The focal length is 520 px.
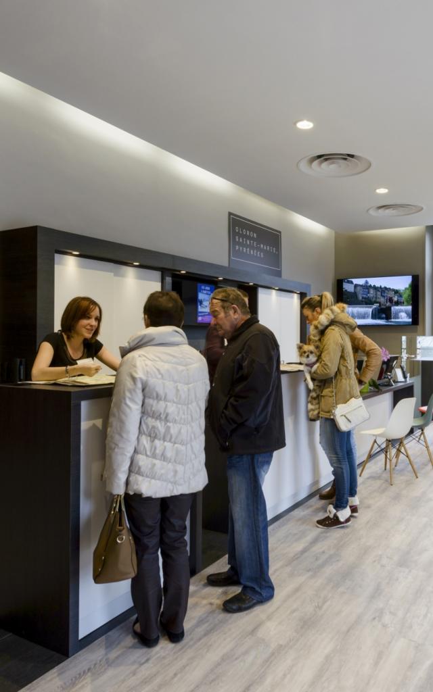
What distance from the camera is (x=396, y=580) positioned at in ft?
9.17

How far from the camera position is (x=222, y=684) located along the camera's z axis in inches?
75.9

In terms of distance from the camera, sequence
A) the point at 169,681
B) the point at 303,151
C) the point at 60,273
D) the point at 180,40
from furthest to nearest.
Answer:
1. the point at 303,151
2. the point at 60,273
3. the point at 180,40
4. the point at 169,681

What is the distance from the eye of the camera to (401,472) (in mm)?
5105

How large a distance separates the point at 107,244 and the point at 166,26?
1.70 m

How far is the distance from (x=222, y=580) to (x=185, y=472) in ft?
3.09

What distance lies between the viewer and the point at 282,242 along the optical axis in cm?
745

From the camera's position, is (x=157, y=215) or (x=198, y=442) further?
(x=157, y=215)

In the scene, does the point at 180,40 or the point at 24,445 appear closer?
the point at 24,445

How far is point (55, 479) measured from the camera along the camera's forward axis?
2102mm

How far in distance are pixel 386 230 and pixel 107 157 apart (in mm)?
5733

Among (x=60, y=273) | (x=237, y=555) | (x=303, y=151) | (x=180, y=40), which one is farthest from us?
(x=303, y=151)

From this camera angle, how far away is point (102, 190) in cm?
459

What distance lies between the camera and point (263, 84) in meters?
3.62

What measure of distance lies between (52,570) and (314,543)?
5.78ft

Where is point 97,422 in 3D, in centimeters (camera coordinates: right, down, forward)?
(-50, 32, 220)

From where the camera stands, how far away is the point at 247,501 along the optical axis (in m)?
2.46

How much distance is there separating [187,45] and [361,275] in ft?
21.2

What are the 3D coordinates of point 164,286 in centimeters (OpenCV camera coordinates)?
(-49, -55, 491)

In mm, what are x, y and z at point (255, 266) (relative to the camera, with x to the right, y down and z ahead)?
(506, -1034, 6812)

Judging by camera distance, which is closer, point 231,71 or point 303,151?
point 231,71

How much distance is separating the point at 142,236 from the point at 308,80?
2.12 meters

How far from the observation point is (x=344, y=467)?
3.54 meters
